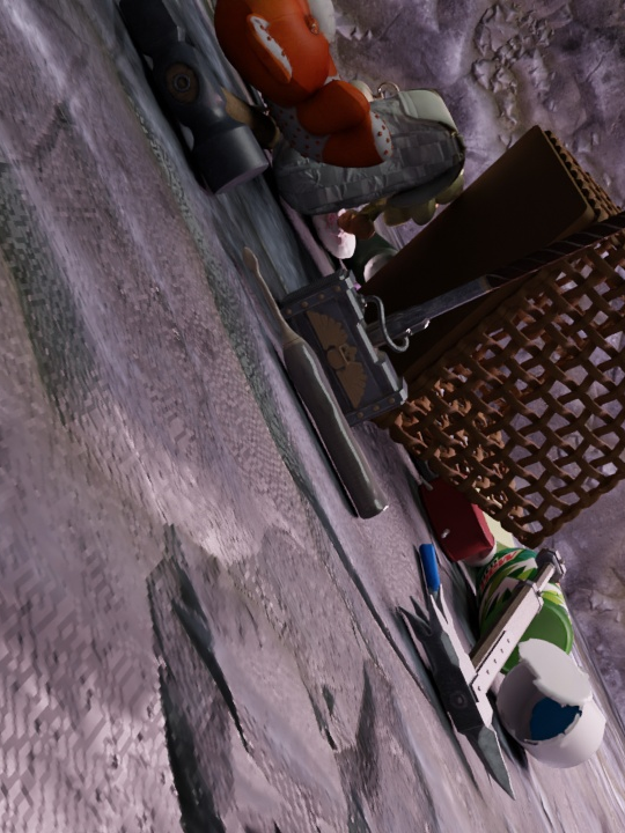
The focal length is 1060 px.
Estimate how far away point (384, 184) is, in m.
0.92
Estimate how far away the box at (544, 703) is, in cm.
88.7
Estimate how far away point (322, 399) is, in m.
0.65
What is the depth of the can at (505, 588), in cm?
100.8
